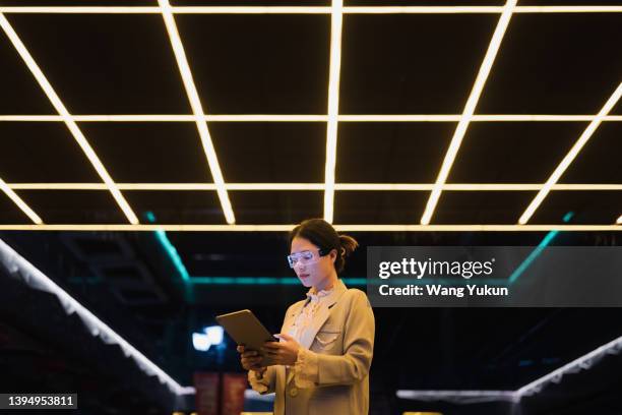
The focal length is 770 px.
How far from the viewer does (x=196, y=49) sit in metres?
6.34

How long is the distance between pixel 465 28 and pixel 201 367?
10704mm

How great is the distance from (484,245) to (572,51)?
4867mm

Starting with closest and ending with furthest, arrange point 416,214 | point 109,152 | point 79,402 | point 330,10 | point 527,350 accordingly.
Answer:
point 330,10 < point 109,152 < point 416,214 < point 79,402 < point 527,350

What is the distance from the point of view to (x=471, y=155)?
8523 millimetres

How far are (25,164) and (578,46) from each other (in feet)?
20.1

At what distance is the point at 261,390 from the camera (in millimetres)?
2477

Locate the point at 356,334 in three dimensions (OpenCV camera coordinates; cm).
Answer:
(14, 39, 238)

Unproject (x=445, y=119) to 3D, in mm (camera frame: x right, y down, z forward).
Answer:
(1338, -873, 7613)

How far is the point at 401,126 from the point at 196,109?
6.80 feet

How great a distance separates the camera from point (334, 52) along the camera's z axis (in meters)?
6.40

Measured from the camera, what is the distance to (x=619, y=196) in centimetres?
977

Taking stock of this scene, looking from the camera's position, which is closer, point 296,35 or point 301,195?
point 296,35

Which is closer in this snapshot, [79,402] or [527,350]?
[79,402]

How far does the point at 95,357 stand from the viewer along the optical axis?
12.0 m

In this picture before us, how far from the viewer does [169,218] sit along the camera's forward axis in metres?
10.6

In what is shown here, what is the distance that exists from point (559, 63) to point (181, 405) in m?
12.7

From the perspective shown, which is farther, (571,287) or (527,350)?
(527,350)

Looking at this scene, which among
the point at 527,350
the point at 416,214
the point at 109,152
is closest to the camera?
the point at 109,152

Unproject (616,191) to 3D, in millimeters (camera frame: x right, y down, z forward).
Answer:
(3839, -198, 9633)

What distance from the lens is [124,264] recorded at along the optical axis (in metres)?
12.5

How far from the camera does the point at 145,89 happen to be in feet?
23.1

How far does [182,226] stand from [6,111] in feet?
12.1
